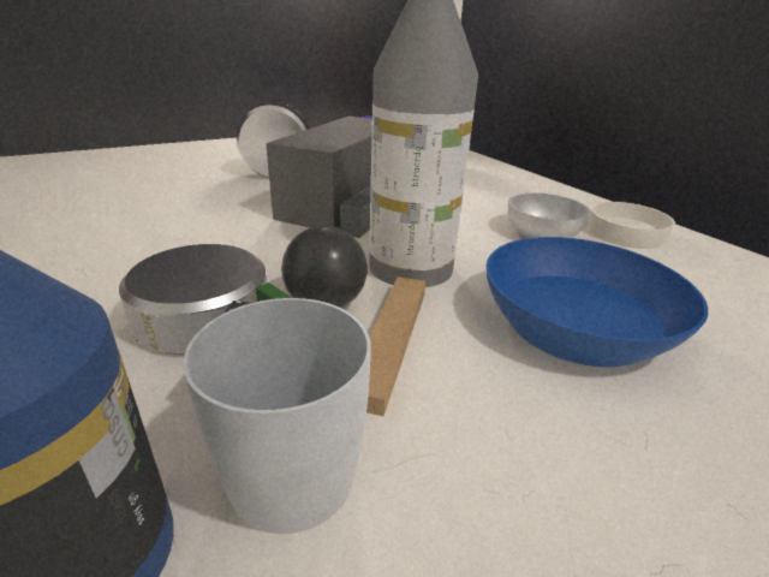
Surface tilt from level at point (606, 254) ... 70 degrees
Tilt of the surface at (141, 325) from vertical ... 0 degrees
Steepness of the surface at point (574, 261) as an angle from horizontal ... 60 degrees
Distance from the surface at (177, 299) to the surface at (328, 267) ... 8.6 centimetres
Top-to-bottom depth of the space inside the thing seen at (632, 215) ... 1.5 centimetres
